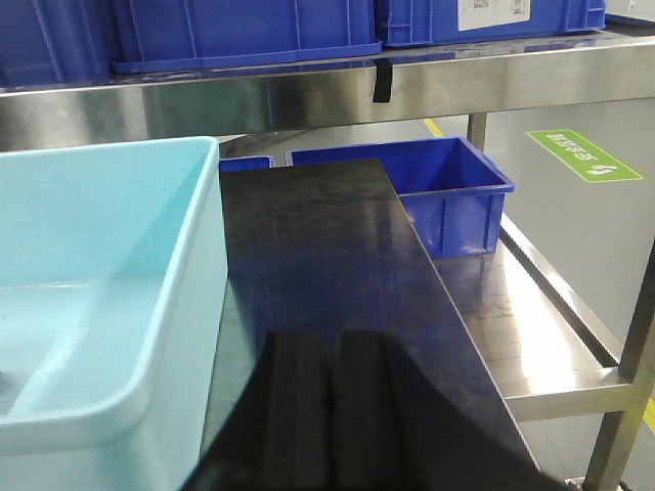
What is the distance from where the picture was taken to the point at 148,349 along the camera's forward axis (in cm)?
16.2

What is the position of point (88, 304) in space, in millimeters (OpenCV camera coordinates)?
(-166, 54, 355)

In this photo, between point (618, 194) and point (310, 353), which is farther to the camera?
point (618, 194)

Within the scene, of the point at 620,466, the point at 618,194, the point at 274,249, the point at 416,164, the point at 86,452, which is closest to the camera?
the point at 86,452

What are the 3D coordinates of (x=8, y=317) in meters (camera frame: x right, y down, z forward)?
(-0.216, 0.062, 0.346)

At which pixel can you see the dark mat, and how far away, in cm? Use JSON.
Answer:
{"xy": [307, 235], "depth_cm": 43.8}

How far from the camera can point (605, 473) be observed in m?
0.933

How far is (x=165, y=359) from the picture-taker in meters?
0.181

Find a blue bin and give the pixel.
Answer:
(450, 183)

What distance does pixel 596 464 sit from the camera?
95.4 cm

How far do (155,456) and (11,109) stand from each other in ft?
1.518

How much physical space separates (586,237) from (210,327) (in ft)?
6.591

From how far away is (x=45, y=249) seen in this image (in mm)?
367

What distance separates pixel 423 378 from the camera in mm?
95

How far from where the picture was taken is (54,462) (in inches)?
6.05

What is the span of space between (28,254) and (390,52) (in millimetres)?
527

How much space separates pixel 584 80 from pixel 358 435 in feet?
1.879

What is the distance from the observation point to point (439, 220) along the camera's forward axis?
3.805ft

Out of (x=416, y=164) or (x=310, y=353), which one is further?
(x=416, y=164)
